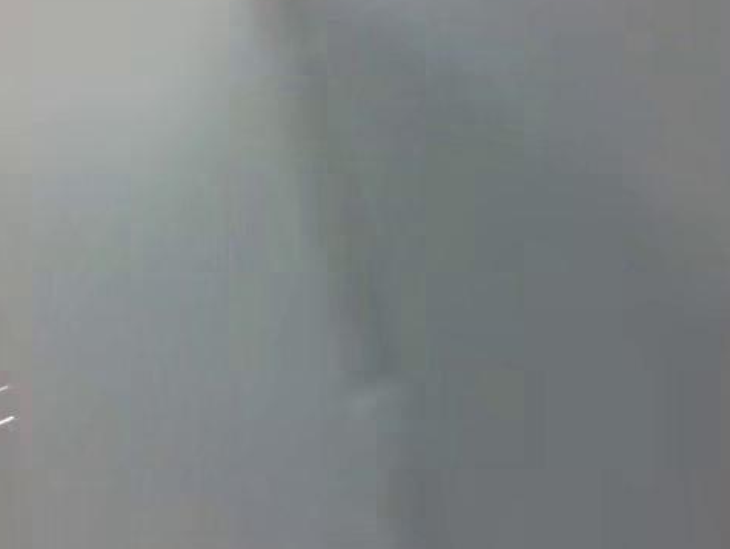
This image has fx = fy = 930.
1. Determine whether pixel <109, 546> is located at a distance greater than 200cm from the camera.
Nope.
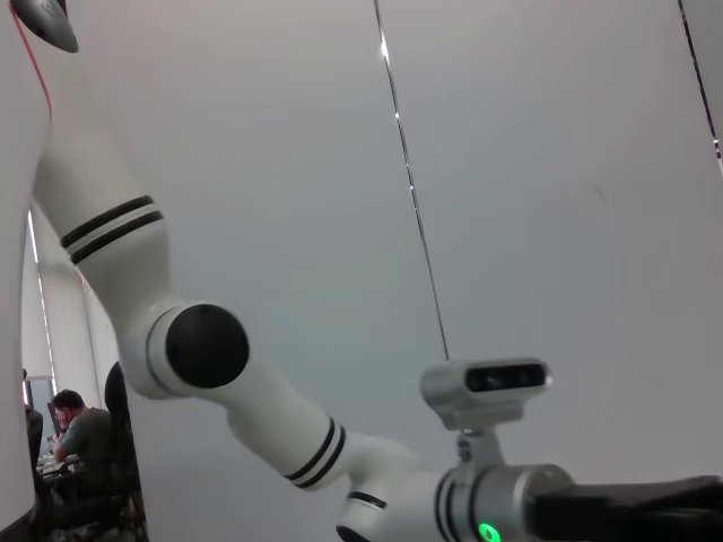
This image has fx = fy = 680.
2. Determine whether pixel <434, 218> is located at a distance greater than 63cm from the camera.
Yep.
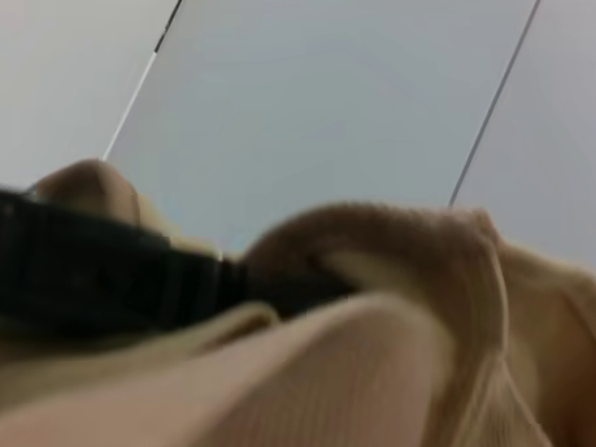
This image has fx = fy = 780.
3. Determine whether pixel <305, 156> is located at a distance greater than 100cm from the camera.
Nope.
